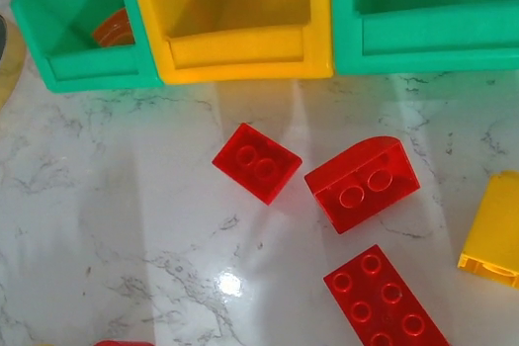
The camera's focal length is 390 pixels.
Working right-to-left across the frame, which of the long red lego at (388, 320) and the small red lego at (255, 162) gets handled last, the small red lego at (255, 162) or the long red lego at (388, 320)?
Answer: The small red lego.
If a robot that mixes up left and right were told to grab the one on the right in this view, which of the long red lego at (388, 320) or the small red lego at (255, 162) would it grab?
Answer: The small red lego.
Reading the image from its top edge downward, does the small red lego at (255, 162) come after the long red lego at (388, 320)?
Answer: No.
